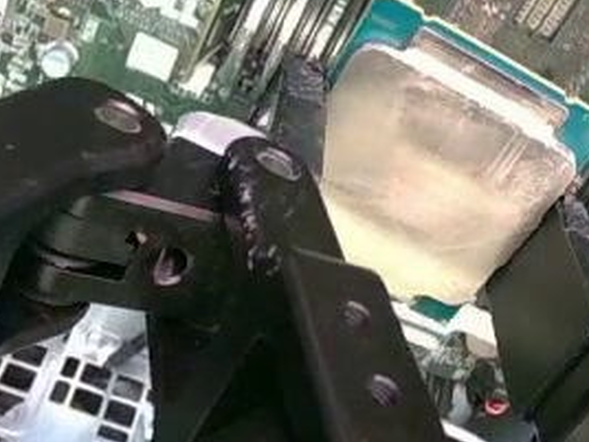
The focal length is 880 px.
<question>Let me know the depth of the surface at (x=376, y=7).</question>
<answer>Approximately 13 cm.</answer>
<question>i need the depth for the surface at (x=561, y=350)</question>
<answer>Roughly 13 cm.</answer>
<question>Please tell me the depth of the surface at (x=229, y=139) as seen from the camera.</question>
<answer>Its depth is about 12 cm.</answer>
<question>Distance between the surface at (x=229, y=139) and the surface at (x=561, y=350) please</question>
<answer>Estimated: 6 cm.</answer>
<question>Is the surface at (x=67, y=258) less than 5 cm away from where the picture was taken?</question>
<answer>No</answer>
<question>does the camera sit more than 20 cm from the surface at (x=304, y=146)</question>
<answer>No</answer>
